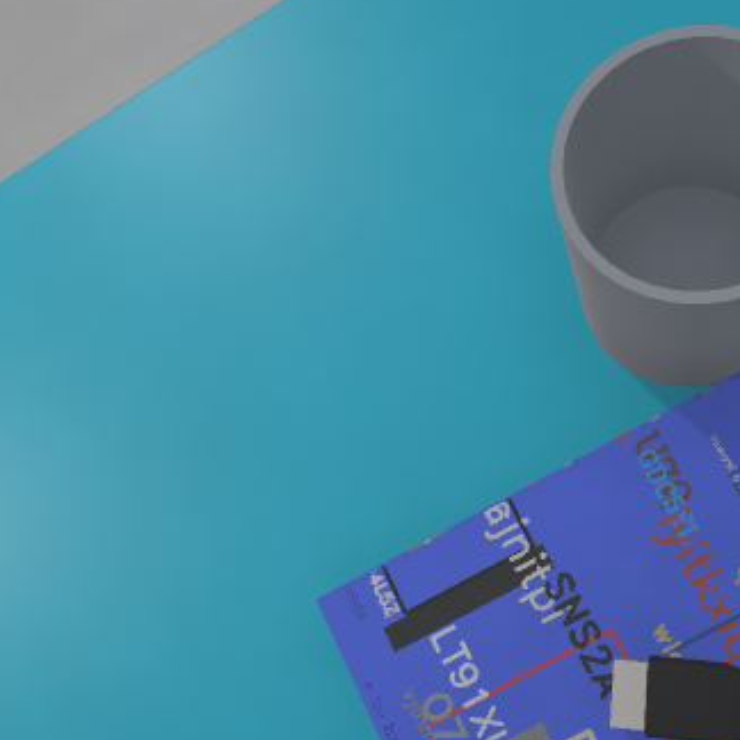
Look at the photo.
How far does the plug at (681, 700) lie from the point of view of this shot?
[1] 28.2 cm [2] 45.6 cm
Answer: [1] 28.2 cm
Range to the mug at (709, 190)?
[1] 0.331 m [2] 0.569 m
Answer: [1] 0.331 m
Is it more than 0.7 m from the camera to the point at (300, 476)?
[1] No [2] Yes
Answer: [1] No
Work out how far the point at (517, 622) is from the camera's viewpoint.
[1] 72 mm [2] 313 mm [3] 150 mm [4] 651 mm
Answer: [2] 313 mm
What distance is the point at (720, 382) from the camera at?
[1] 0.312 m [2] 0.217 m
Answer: [1] 0.312 m
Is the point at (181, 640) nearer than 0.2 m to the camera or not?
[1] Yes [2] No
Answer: [2] No
